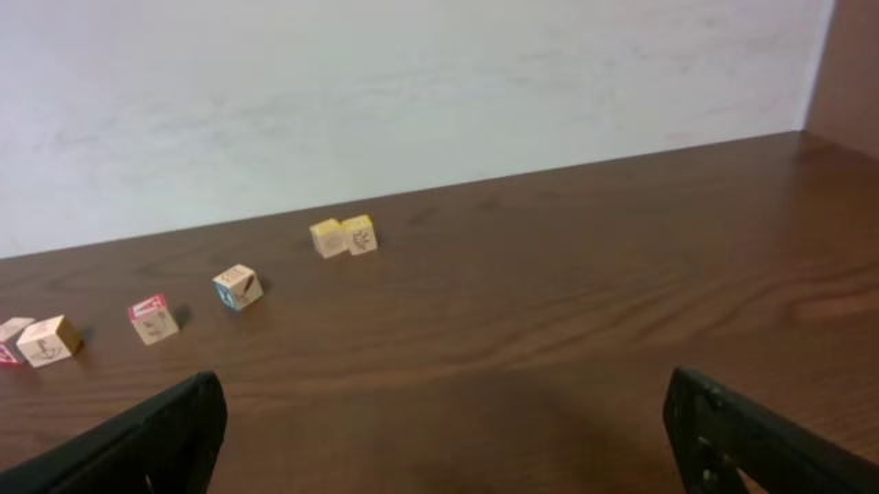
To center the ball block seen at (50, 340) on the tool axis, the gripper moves 33.8 centimeters left and 16.5 centimeters down.
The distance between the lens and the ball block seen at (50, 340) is 38.5 centimeters.
